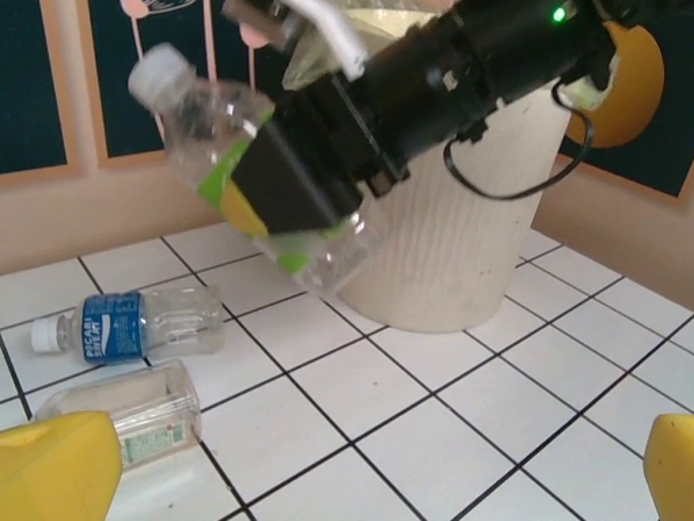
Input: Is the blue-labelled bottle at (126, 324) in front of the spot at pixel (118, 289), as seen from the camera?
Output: Yes
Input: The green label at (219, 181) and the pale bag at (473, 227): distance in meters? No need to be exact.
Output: 0.27
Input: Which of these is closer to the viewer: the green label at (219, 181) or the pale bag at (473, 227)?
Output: green label
